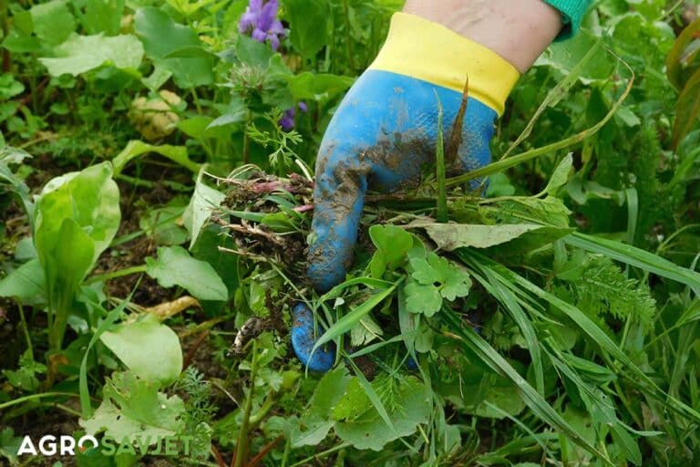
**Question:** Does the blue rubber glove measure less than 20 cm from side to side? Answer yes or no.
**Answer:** Yes.

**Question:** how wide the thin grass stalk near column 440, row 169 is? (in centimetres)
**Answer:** Around 0.5 cm.

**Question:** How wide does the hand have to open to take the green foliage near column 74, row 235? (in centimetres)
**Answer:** Around 5.1 cm.

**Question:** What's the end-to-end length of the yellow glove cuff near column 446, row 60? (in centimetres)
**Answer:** Around 8.4 cm.

